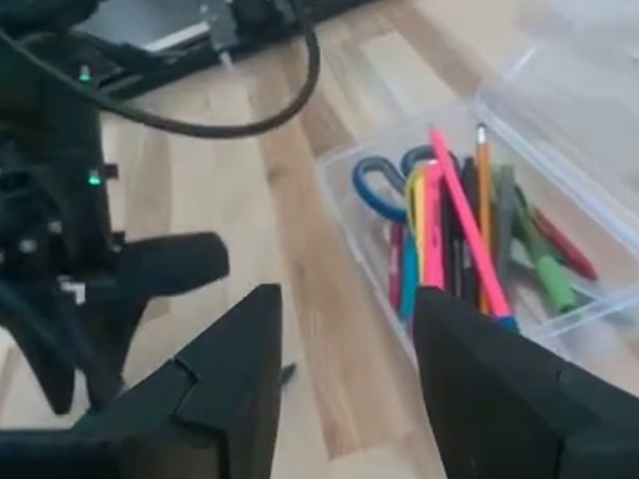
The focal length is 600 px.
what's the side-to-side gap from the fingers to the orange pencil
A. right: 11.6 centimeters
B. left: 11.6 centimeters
A. right: 11.6 centimeters
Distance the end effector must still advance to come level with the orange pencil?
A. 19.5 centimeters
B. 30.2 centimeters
B. 30.2 centimeters
